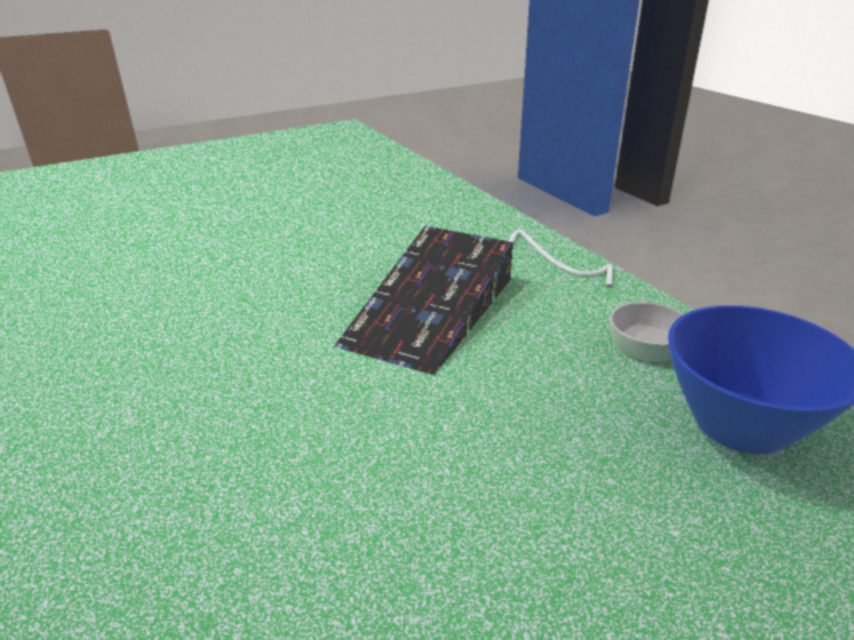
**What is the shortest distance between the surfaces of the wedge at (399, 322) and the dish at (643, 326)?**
0.117 m

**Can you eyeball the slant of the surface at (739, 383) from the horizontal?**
60 deg

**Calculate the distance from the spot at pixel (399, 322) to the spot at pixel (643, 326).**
0.229 m

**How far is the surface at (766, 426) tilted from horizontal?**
66 deg

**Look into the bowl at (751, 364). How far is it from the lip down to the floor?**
0.061 m

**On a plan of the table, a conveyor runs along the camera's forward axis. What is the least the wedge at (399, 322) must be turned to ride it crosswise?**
64 deg

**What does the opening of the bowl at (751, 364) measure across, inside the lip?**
0.123 m

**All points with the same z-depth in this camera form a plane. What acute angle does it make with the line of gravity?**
32 deg

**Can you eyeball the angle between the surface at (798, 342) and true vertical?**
22 deg

